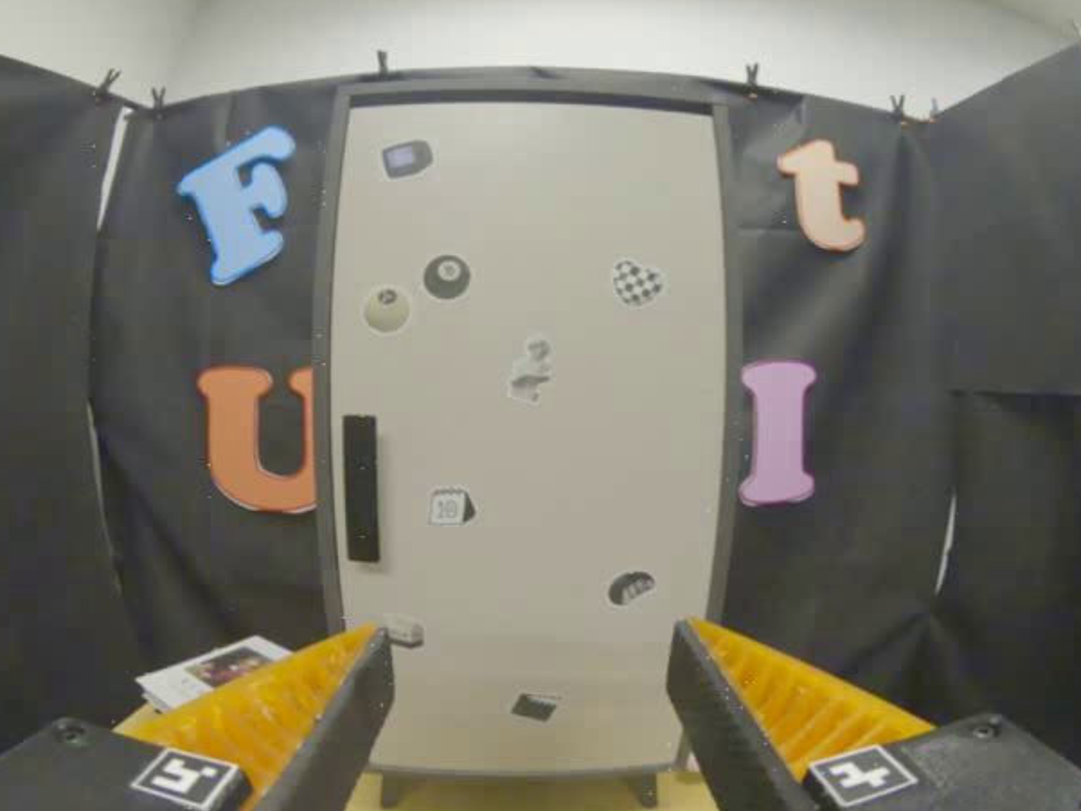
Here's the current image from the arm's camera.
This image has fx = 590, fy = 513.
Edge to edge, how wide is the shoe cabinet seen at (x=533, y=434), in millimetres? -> 358 mm
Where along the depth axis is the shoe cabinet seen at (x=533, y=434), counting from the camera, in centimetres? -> 52.2 cm
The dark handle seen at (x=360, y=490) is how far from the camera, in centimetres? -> 51.9 cm
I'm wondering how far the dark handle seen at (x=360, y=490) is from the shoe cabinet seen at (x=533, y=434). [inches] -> 6.6 in
